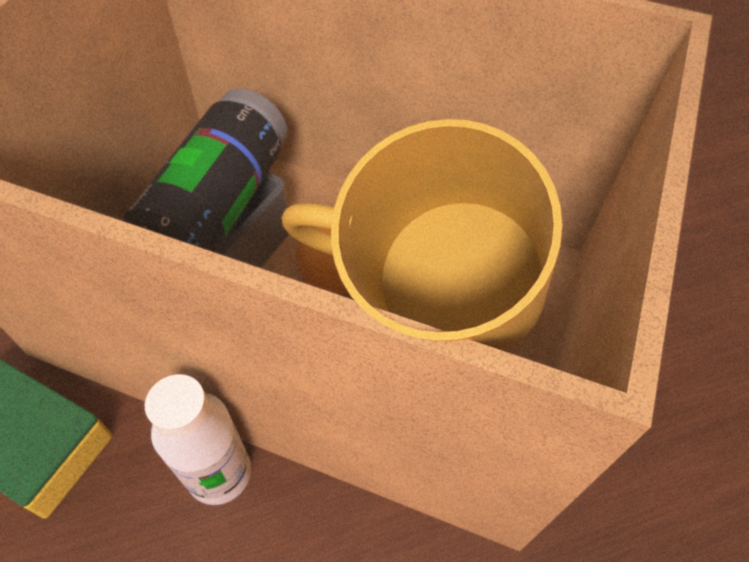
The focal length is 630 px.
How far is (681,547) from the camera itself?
0.407 metres

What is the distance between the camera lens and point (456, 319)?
0.329 m

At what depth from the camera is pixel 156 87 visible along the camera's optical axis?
0.507 m

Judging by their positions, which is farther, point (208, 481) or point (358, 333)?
point (208, 481)

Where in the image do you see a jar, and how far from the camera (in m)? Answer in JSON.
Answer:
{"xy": [213, 171], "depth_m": 0.424}

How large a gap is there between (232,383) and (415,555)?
0.544 feet

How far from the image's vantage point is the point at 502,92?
43.7cm

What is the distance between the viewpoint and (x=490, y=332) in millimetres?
239

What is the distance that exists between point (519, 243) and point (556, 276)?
202 millimetres

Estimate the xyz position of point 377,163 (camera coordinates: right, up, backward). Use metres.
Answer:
(0.001, 0.049, -0.266)

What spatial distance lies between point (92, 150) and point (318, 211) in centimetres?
26.8

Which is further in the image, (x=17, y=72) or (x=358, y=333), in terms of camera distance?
(x=17, y=72)

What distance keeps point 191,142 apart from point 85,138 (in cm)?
7.9

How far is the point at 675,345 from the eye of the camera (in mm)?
489

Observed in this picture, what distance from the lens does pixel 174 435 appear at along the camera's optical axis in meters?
0.327

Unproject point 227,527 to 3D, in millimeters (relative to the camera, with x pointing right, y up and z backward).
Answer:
(-95, -160, -409)

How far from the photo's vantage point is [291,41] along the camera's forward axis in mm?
470

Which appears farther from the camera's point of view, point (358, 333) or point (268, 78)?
point (268, 78)
